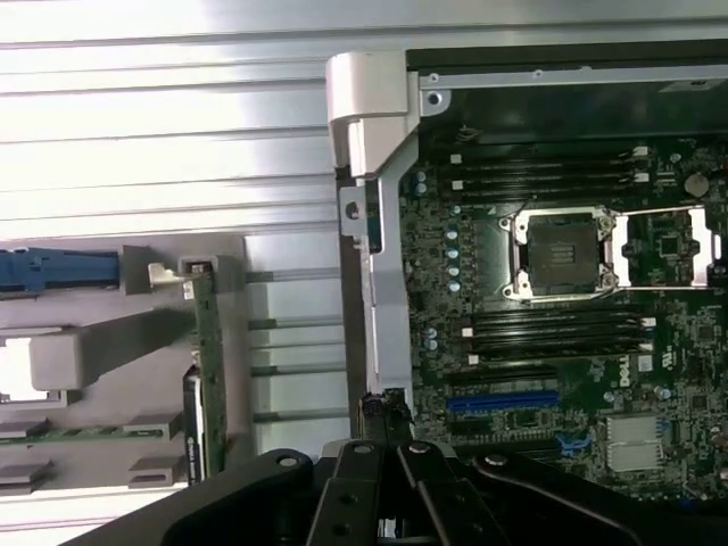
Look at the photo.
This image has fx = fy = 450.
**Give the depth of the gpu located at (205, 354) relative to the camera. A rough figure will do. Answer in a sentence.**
The depth at the gpu located at (205, 354) is 300 mm.

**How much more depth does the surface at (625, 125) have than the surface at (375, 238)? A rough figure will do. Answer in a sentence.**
Compared with the surface at (375, 238), the surface at (625, 125) is farther from the lens by 102 mm.

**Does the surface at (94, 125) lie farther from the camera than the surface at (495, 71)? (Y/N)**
Y.

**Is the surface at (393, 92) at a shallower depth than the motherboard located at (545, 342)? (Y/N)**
Y.

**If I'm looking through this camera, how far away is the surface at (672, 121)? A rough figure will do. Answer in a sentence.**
The distance from the camera to the surface at (672, 121) is 321 mm.

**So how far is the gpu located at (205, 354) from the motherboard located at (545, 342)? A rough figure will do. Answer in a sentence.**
In the real scene, the gpu located at (205, 354) and the motherboard located at (545, 342) are separated by 263 mm, point to point.

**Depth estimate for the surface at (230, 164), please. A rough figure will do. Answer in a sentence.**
The surface at (230, 164) appears at a camera distance of 372 mm.

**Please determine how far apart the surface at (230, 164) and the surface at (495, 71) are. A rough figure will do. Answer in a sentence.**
The straight-line distance between the surface at (230, 164) and the surface at (495, 71) is 237 mm.

